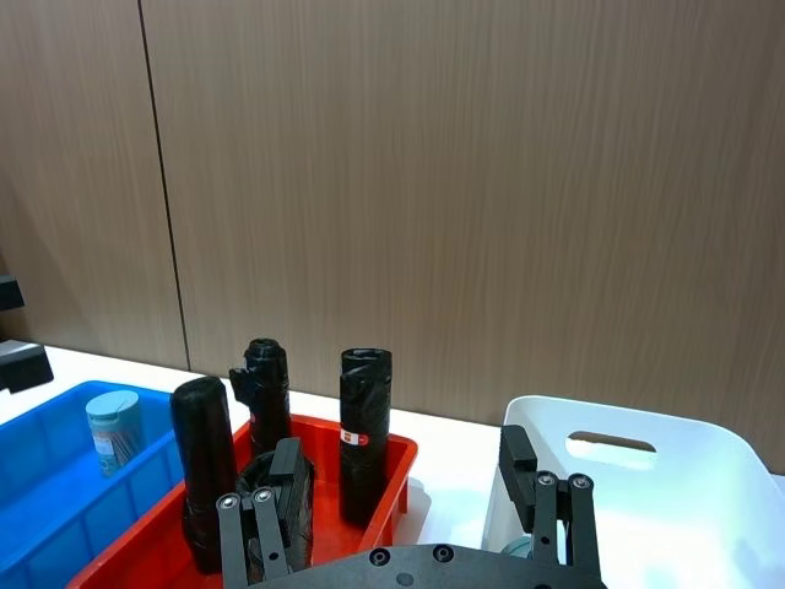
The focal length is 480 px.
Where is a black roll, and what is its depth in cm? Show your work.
Position in the image: (366, 368)
Edges: (365, 349), (365, 524)
Size in the image = 524 − 349 = 175 px
Physical size ≈ 16.4 cm
Depth = focal length × physical size / size in the image = 480 × 16.4 / 175 = 45.0 cm
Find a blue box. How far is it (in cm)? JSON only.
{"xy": [50, 545], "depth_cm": 35.4}
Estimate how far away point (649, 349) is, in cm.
53.6
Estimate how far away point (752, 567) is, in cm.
36.4
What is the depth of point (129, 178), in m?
0.672
